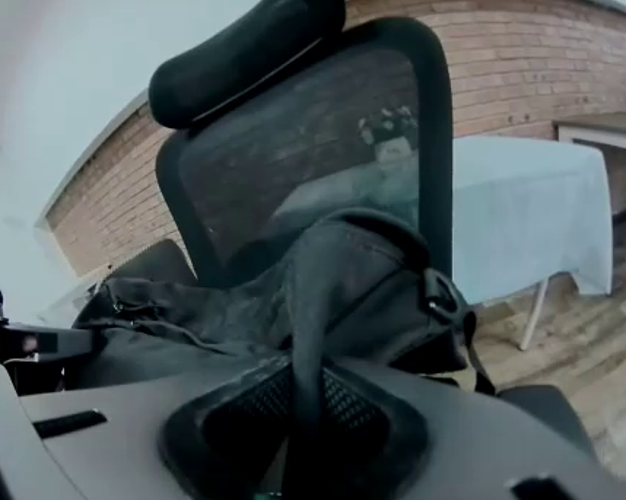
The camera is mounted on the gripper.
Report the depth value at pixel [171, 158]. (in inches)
14.2
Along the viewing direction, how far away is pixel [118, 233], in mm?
1192
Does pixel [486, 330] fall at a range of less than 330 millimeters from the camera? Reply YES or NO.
NO
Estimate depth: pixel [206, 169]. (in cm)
34.5
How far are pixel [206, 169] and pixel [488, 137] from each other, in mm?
929
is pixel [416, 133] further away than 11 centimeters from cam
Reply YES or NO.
YES
